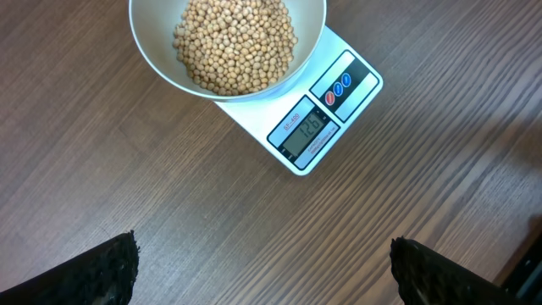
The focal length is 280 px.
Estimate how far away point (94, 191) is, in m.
0.32
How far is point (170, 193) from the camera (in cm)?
31.6
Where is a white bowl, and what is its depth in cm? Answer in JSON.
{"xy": [155, 13], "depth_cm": 25.2}
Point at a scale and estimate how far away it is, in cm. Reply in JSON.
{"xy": [298, 121], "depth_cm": 30.5}
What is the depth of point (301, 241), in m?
0.31
